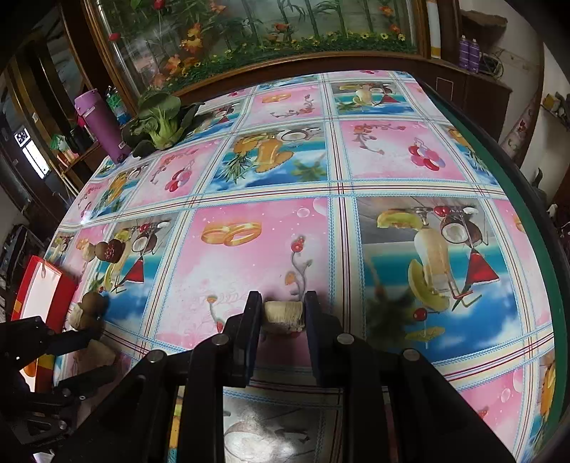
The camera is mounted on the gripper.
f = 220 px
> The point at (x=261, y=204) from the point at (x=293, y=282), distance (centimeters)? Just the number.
7.7
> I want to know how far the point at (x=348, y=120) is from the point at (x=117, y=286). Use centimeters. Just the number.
33.1
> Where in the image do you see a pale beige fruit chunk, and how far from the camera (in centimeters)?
(x=283, y=315), 10.8 centimetres
